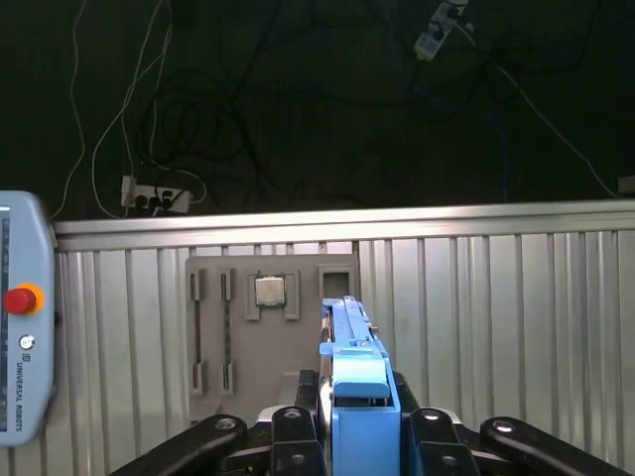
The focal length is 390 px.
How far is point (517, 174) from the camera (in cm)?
132.6
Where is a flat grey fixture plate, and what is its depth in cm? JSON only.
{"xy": [213, 338], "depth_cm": 47.3}
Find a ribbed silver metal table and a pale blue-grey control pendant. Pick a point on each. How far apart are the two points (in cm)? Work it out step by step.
Ribbed silver metal table: pixel (496, 317), depth ≈ 48.2 cm
Pale blue-grey control pendant: pixel (20, 328), depth ≈ 44.6 cm
Gap across the image ≈ 56.3 cm
Depth gap = 48.2 - 44.6 = 3.6 cm
Distance = sqrt(gap across the image^2 + depth gap^2) = sqrt(56.3^2 + 3.6^2) = 56.4 cm
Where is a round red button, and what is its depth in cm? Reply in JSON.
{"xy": [20, 298], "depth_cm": 42.7}
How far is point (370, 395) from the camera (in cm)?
12.2
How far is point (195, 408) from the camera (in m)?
0.456
